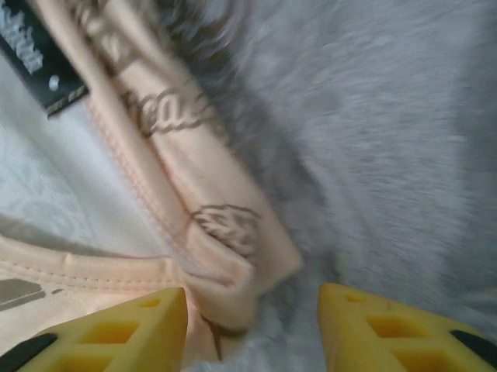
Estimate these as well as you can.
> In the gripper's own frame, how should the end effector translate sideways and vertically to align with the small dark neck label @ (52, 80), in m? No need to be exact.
Left 0.06 m and up 0.06 m.
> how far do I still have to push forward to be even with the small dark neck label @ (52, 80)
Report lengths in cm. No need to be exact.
~3 cm.
